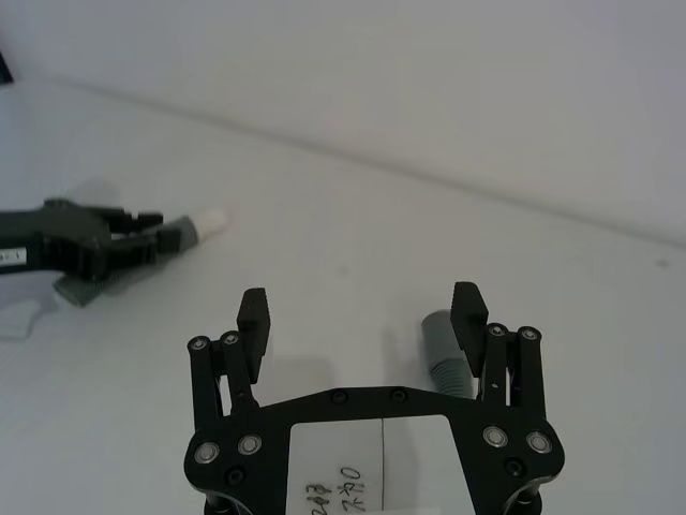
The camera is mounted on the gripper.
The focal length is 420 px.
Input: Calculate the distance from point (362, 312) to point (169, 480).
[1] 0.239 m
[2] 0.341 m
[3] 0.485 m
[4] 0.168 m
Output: 4
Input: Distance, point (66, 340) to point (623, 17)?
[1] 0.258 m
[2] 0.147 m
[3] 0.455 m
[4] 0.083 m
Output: 3
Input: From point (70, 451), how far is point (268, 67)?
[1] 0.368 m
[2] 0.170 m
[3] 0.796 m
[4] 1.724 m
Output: 1
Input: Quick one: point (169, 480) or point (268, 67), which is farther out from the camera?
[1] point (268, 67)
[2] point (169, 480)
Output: 1
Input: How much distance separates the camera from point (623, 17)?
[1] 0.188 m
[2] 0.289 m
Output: 2
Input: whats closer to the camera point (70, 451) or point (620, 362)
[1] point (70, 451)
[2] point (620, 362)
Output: 1
